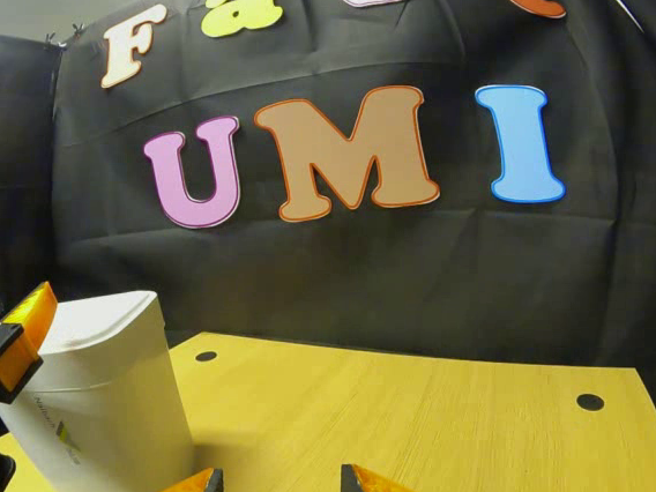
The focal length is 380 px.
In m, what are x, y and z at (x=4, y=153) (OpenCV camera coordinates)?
(-0.940, -0.415, 0.827)

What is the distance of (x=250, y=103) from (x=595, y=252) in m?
0.814

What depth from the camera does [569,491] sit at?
0.974 ft

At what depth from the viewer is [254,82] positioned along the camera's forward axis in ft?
2.687

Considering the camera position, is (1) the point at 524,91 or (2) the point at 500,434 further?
(1) the point at 524,91

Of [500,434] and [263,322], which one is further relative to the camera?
[263,322]

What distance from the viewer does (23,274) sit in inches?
34.76

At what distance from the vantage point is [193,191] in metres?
0.890

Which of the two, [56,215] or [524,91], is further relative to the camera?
[56,215]

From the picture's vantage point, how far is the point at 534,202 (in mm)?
679

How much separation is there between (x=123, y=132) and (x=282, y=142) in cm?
48.3

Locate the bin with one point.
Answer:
(102, 405)

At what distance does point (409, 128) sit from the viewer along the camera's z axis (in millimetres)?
738

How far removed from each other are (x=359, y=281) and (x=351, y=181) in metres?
0.235

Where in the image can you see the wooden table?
(460,440)

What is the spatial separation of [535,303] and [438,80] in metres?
0.542

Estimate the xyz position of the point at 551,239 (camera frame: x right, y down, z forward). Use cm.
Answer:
(44.4, -4.4, 67.3)

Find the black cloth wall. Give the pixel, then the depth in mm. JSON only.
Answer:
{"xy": [344, 278], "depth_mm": 809}

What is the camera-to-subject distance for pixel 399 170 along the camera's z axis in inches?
29.75

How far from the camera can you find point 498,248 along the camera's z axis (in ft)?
2.334
